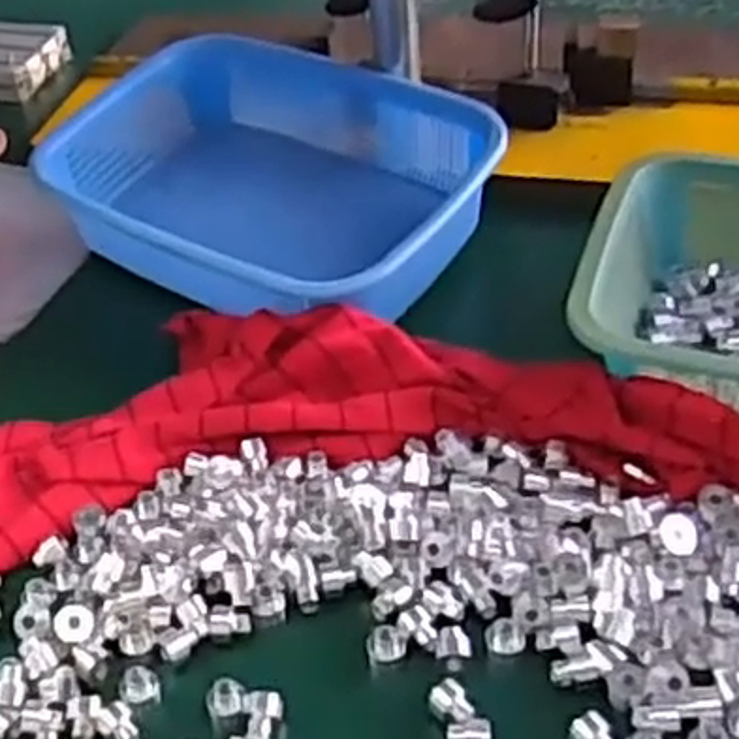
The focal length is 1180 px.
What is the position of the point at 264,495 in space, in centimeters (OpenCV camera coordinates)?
(-5.4, 6.3, 60.5)

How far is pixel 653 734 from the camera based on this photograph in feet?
1.672

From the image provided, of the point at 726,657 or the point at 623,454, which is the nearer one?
the point at 726,657

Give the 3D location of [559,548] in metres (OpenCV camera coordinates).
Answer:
(0.086, 0.081, 0.569)

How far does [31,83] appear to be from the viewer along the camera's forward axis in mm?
983

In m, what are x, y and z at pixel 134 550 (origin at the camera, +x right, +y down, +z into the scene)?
(-0.115, 0.088, 0.579)

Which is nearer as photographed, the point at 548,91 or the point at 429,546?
the point at 429,546

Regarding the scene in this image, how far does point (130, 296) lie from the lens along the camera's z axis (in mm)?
796

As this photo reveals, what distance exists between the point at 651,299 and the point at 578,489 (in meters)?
0.157

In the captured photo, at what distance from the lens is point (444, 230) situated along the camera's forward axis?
71.4 centimetres

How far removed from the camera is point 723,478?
1.966 feet

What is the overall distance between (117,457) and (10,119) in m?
0.469

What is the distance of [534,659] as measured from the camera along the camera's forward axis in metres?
0.544

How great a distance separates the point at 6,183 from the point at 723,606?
57.6cm

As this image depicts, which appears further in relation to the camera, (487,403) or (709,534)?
(487,403)

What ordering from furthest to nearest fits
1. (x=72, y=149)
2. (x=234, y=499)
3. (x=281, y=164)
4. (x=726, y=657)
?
(x=281, y=164), (x=72, y=149), (x=234, y=499), (x=726, y=657)

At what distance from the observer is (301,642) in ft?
1.846

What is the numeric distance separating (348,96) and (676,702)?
0.469 metres

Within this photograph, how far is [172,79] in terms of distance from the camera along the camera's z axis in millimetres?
845

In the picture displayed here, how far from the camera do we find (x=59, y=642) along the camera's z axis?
541 millimetres

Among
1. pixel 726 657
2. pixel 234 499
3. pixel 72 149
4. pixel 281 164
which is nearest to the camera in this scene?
pixel 726 657

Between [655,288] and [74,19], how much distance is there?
605 mm

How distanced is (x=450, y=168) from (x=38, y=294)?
290 mm
